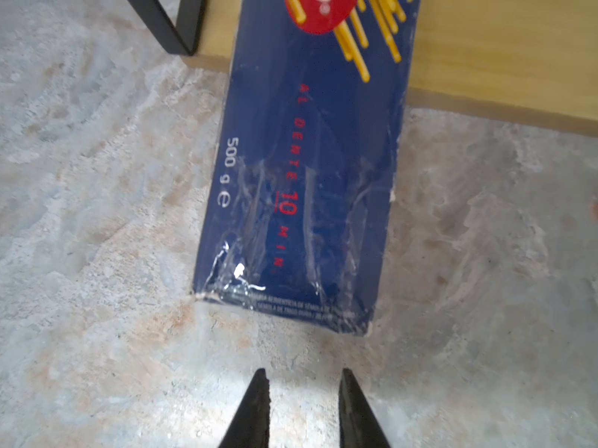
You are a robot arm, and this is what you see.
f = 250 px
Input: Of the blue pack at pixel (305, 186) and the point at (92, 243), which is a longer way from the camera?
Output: The point at (92, 243)
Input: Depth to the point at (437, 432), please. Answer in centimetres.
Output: 11.8cm
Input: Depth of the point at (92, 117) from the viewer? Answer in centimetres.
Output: 15.5cm
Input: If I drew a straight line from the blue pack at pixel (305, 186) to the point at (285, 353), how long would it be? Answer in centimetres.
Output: 8.1cm
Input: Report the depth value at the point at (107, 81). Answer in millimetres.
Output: 157mm
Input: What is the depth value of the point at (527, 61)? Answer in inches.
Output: 5.0in
